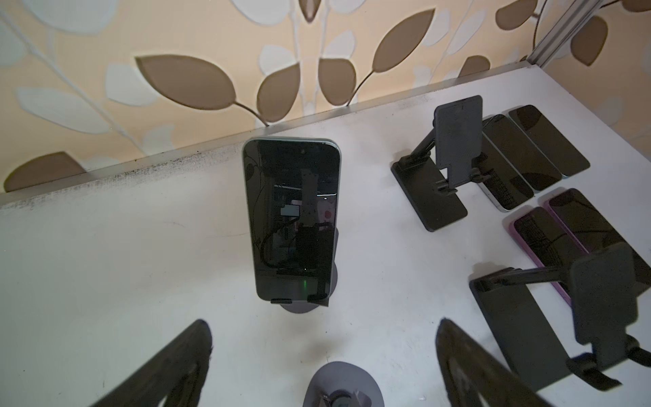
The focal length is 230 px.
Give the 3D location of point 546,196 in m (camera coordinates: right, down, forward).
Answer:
(0.361, -0.010, 0.368)

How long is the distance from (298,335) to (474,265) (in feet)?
0.809

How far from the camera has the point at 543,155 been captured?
0.395 meters

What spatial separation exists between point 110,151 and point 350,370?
0.427 metres

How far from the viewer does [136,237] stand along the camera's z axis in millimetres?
290

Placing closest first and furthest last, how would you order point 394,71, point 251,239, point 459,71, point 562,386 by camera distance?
point 251,239 → point 562,386 → point 394,71 → point 459,71

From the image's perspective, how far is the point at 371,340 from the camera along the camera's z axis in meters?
0.260

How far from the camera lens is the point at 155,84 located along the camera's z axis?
0.287 metres

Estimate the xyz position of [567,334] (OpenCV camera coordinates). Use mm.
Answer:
(298, 151, 278)

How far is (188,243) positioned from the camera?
0.292 m

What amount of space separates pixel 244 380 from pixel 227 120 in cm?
33.5

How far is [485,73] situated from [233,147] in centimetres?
57.6

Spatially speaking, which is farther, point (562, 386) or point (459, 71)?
point (459, 71)

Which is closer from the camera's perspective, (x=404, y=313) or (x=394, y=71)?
(x=404, y=313)

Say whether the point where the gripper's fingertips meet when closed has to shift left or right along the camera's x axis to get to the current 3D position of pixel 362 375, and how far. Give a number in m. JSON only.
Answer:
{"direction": "right", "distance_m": 0.041}

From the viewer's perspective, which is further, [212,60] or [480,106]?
[212,60]

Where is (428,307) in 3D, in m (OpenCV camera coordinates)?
(0.127, 0.121, 0.280)

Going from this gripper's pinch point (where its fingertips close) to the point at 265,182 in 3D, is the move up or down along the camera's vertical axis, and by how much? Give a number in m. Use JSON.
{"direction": "up", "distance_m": 0.065}

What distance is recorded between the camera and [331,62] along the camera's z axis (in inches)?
14.19

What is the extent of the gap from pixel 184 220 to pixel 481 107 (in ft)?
1.294

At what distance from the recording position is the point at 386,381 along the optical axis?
244 millimetres

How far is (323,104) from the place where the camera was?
1.384ft

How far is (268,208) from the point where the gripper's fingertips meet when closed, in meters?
0.106

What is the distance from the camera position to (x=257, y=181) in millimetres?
168

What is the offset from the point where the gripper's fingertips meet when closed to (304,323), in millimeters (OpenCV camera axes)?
(-23, 79, 168)

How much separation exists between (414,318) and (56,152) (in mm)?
509

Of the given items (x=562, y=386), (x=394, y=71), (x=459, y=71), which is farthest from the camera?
(x=459, y=71)
